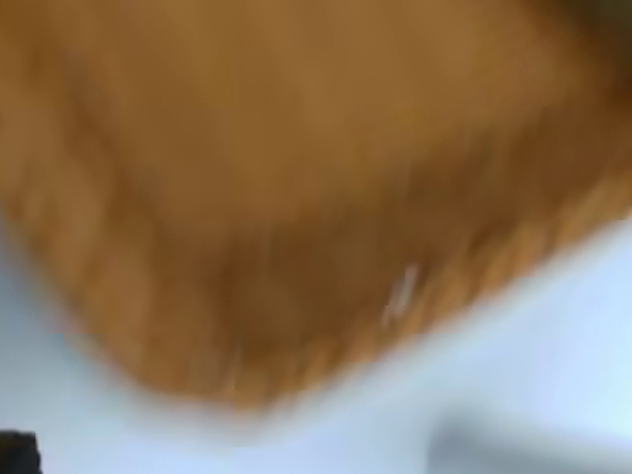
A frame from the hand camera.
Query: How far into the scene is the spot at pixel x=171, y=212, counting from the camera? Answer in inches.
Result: Approx. 12.6 in
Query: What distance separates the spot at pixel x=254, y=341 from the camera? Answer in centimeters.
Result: Approx. 28.0 cm
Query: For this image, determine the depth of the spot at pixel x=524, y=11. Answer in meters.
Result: Approx. 0.364 m
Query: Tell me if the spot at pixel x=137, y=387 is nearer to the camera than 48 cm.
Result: Yes
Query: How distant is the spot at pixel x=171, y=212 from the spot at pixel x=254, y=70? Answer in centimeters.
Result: Approx. 5.2 cm
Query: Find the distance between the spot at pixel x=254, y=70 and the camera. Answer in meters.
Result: Approx. 0.333 m
